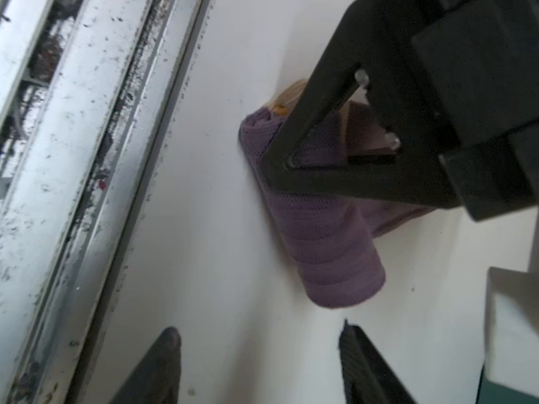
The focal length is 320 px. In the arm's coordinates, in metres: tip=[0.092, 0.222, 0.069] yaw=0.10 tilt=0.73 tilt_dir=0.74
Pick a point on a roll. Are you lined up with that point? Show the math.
Roll: at (329, 251)
Where the gripper would land, going straight down: (176, 275)
Offset right in the image ≈ 0.057 m
Offset up in the image ≈ 0.009 m
Image right, in the arm's axes = (cos(yaw), sin(yaw)) = (cos(0.10), sin(0.10)) = (0.995, 0.100)
Image up, in the arm's axes = (-sin(yaw), cos(yaw)) = (-0.100, 0.995)
Move = offset right × image right + offset up × image up = 0.057 × (0.995, 0.100) + 0.009 × (-0.100, 0.995) = (0.056, 0.015) m
Goal = tip + move = (0.092, 0.222) + (0.056, 0.015) = (0.148, 0.237) m
Length of the move = √(0.056² + 0.015²) = 0.058 m
Lined up (within 0.02 m)? 0.058 ≥ 0.02, so no
